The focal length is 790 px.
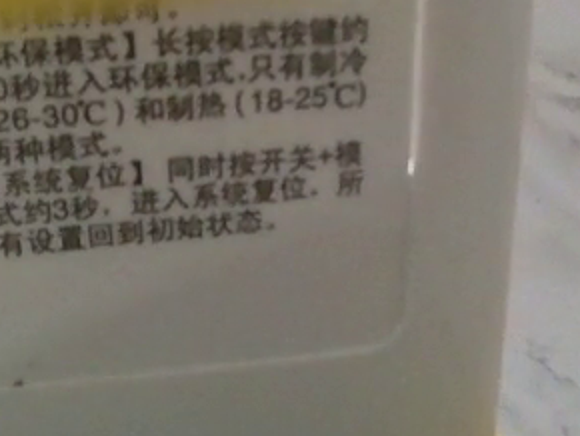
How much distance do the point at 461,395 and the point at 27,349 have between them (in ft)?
0.113

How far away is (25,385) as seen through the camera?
0.058 meters

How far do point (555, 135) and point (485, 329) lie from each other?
0.345 m

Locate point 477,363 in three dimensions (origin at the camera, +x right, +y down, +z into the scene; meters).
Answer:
(0.015, 0.011, 0.066)

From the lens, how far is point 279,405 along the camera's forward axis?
62 mm

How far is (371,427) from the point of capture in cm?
6.5

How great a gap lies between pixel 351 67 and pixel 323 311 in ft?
0.060

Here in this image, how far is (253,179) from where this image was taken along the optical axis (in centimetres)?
5.6

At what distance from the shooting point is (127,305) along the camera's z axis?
0.188 ft

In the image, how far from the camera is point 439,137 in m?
0.058

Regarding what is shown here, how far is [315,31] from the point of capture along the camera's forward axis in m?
0.055

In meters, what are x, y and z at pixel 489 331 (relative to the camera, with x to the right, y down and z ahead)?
(0.015, 0.009, 0.066)

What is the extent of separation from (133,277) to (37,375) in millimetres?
10

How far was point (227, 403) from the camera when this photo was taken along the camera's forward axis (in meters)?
0.061

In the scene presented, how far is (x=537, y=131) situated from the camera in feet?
1.280

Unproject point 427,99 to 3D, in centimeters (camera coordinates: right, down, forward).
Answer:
(1.0, -0.9, 5.7)

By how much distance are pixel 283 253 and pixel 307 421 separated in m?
0.014

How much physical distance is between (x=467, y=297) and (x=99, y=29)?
35 mm
